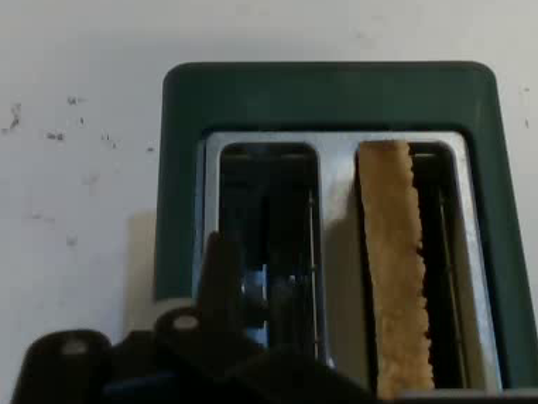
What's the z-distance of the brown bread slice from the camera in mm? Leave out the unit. 242
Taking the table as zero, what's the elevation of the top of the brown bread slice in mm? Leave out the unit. 211
